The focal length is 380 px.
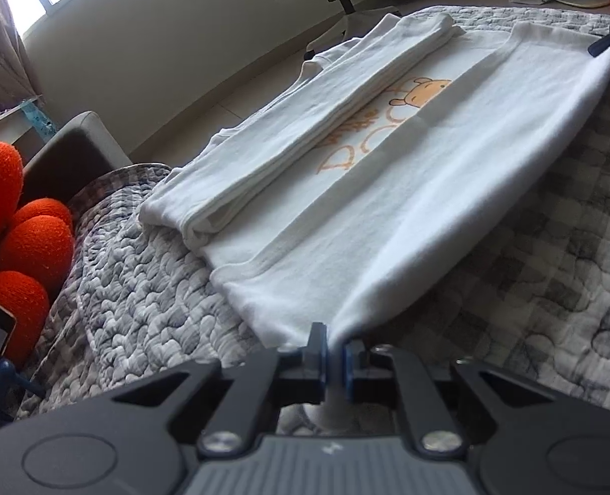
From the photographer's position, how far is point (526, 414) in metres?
0.060

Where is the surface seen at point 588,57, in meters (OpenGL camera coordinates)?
(0.227, 0.156, -0.210)

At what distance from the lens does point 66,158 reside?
0.551 metres

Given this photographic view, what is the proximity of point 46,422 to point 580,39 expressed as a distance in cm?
39.5

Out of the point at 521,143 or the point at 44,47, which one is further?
the point at 44,47

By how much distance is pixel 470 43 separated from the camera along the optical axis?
31.1 cm

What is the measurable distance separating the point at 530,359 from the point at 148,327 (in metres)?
0.242

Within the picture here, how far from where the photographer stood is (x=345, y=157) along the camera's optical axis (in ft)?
0.894

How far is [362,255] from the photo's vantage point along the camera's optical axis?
0.638 ft

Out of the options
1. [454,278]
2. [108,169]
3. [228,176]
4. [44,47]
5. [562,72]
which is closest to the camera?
[454,278]

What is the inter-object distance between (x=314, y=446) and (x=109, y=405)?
44 millimetres

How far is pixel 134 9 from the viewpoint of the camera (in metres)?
1.601

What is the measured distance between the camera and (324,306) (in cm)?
18.0

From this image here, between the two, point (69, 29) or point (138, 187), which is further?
point (69, 29)

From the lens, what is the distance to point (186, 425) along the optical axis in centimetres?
7.0

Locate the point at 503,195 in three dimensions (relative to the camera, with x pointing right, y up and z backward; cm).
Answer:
(8.9, 2.3, -15.1)

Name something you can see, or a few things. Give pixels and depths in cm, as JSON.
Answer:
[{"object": "white T-shirt", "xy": [387, 173], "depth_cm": 23.1}, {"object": "long strip", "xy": [337, 113], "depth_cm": 30.0}]

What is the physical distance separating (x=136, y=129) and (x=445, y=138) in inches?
82.89
